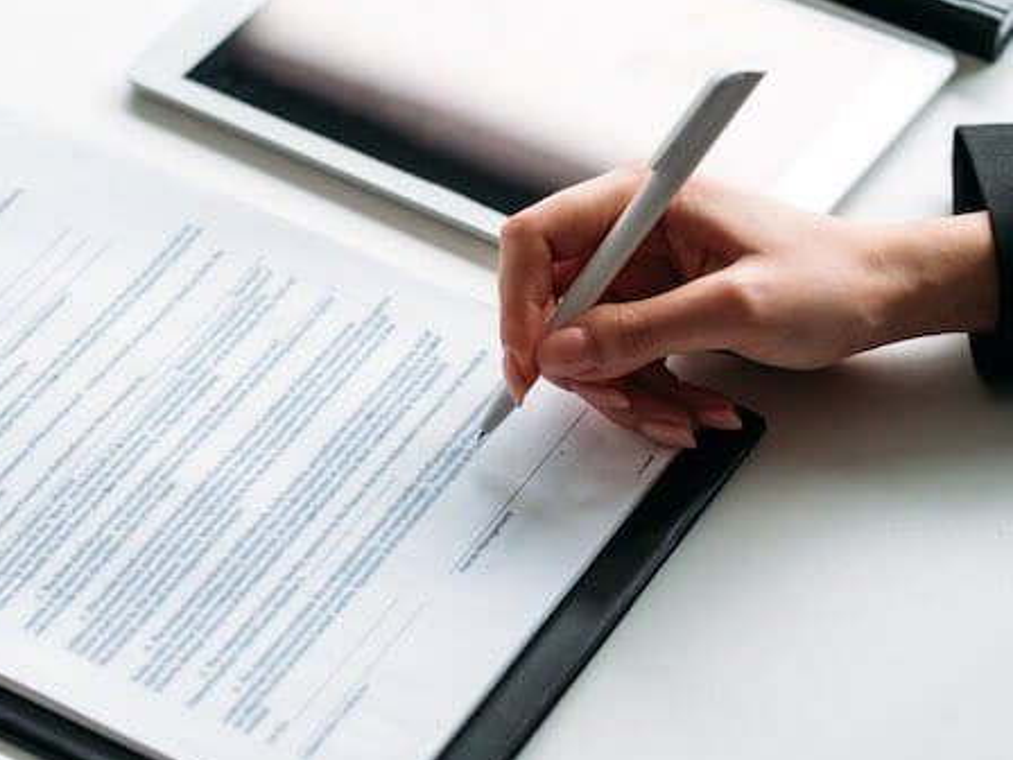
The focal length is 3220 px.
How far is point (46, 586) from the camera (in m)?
0.900
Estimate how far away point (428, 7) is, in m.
1.076
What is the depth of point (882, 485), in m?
0.931
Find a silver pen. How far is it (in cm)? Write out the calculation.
Pixel: (647, 206)
Edges: (480, 437), (742, 71)
Size in the image = √((742 − 480)² + (437 − 71)²) = 450 px
Real size ≈ 12.5 cm
Depth = focal length × real size ÷ size in the image = 3220 × 12.5 ÷ 450 = 89.4 cm
